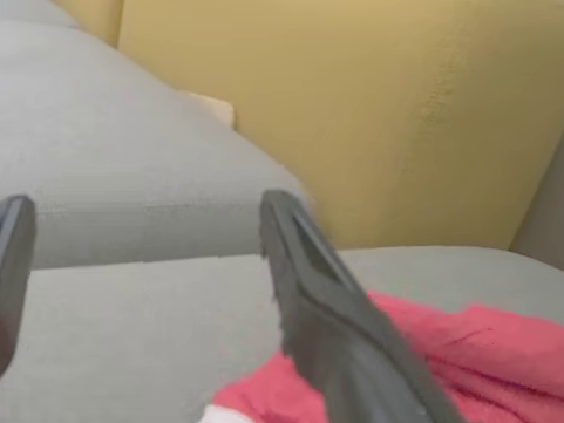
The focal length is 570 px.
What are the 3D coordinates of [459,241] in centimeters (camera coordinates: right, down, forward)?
(24.8, 4.1, 91.7)

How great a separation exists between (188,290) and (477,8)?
54.0 centimetres

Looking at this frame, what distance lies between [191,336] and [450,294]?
28.4 centimetres

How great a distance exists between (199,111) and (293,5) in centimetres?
24.4

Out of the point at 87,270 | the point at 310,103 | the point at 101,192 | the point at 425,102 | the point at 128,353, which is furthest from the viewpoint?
the point at 310,103

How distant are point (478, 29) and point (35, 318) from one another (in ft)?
2.102

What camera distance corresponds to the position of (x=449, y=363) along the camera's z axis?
1.095 feet

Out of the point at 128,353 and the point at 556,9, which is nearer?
the point at 128,353

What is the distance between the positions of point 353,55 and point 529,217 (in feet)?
1.272

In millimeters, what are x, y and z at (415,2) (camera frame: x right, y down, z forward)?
(173, -277, 796)

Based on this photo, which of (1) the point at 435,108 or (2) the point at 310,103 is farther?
(2) the point at 310,103

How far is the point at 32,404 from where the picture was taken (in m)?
0.298

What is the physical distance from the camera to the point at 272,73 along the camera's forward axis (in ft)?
3.284

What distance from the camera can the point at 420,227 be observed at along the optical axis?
0.861m

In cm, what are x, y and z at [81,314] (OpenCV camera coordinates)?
(-13.8, 7.3, 38.6)

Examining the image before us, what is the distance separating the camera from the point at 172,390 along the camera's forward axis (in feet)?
1.131

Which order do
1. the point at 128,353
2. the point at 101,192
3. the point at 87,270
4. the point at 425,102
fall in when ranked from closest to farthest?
the point at 128,353
the point at 87,270
the point at 101,192
the point at 425,102

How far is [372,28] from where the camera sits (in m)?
0.832

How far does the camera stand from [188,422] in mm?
326

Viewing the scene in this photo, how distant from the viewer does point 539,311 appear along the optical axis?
61.3cm

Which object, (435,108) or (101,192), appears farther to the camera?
(435,108)

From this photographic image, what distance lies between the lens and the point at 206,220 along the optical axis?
71.4 cm

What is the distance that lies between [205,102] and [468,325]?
88.7 centimetres
